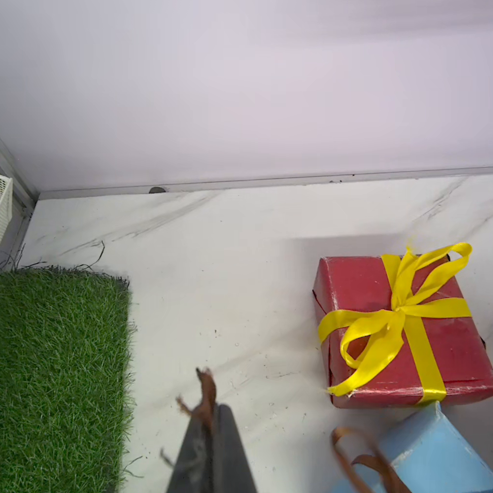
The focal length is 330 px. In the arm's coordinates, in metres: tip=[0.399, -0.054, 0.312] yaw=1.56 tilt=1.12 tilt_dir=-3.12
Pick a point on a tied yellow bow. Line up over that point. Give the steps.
Tied yellow bow: pixel (381, 324)
Spot straight below the gripper: (239, 482)
Error right in the picture ≈ 0.139 m
Error up in the picture ≈ 0.108 m
Picture right, in the arm's axes = (cos(yaw), sin(yaw)) = (cos(1.56), sin(1.56)) = (0.011, 1.000)
Picture up, in the arm's axes = (-sin(yaw), cos(yaw)) = (-1.000, 0.011)
Move = error right · picture right + error up · picture up = 0.139 · (0.011, 1.000) + 0.108 · (-1.000, 0.011) = (-0.106, 0.140) m
Target = tip + move = (0.399, -0.054) + (-0.106, 0.140) = (0.293, 0.086) m
Distance to move = √((-0.106)² + 0.140²) = 0.176 m
Already lined up (within 0.02 m)? 0.176 ≥ 0.02, so no
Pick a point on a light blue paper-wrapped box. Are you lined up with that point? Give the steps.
Light blue paper-wrapped box: pixel (435, 462)
Spot straight below the gripper: (239, 482)
Error right in the picture ≈ 0.157 m
Error up in the picture ≈ 0.007 m
Picture right, in the arm's axes = (cos(yaw), sin(yaw)) = (cos(1.56), sin(1.56)) = (0.011, 1.000)
Picture up, in the arm's axes = (-sin(yaw), cos(yaw)) = (-1.000, 0.011)
Move = error right · picture right + error up · picture up = 0.157 · (0.011, 1.000) + 0.007 · (-1.000, 0.011) = (-0.005, 0.157) m
Target = tip + move = (0.399, -0.054) + (-0.005, 0.157) = (0.394, 0.103) m
Distance to move = √((-0.005)² + 0.157²) = 0.157 m
Lined up (within 0.02 m)? 0.157 ≥ 0.02, so no
